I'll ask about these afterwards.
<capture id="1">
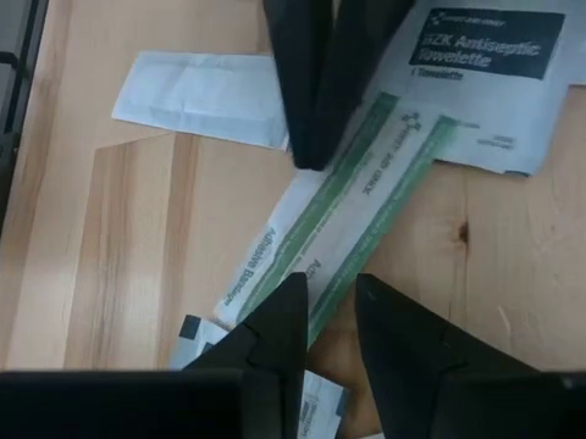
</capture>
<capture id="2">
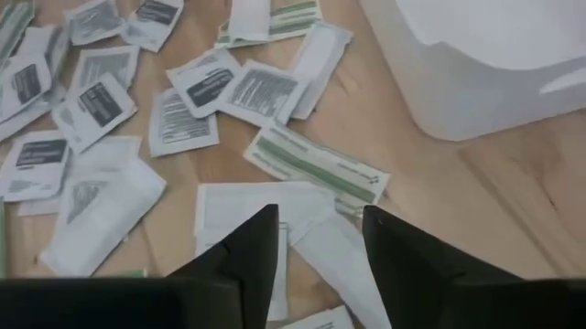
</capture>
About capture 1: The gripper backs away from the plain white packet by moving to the right.
